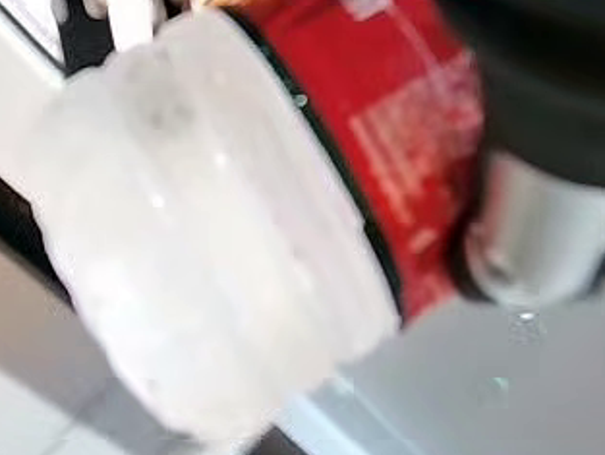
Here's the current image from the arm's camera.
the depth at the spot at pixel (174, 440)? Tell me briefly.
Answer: Estimated at 34.1 centimetres.
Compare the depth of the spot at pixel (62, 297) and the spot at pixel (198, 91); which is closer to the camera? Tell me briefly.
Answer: Going with the spot at pixel (198, 91).
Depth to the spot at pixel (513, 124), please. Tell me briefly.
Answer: Approximately 7.3 centimetres.
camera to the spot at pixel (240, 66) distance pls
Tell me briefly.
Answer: Maybe 8.7 centimetres.
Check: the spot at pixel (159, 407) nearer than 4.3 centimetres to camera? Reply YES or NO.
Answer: NO
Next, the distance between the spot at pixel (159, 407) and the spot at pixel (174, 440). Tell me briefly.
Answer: Best guess: 26.4 centimetres.
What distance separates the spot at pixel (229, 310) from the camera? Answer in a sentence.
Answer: That's 9.0 centimetres.
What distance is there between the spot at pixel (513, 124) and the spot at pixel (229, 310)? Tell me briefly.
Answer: roughly 4.6 centimetres
